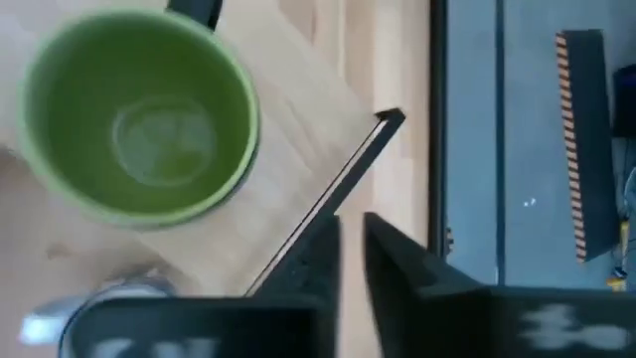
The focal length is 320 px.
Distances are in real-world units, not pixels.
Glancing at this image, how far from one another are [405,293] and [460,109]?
1825 mm

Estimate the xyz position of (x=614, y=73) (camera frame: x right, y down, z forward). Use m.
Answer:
(2.089, -0.746, 2.236)

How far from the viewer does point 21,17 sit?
0.640ft

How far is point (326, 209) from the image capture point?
0.236m

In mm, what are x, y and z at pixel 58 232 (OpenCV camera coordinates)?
(-258, 52, 319)

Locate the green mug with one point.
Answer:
[140, 114]

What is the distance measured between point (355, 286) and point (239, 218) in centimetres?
25.5

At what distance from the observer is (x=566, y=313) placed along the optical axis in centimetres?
3.5

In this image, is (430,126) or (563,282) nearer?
(430,126)

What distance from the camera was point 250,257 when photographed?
0.259m

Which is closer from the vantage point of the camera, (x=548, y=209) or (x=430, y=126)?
(x=430, y=126)

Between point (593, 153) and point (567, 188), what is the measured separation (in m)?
0.352

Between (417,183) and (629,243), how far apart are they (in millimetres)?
2831

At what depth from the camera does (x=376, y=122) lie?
0.292 m

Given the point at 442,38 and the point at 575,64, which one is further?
the point at 575,64

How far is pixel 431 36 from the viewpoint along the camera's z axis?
49.0 cm

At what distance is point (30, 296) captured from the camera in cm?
31.1

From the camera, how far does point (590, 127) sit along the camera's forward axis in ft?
7.023
